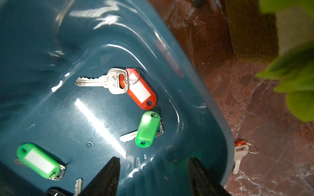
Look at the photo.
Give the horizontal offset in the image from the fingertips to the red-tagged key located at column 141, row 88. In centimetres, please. left by 1.4 centimetres
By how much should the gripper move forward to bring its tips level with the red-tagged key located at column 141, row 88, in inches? around 1.9 inches
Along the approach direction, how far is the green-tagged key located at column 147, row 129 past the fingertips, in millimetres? around 35 millimetres
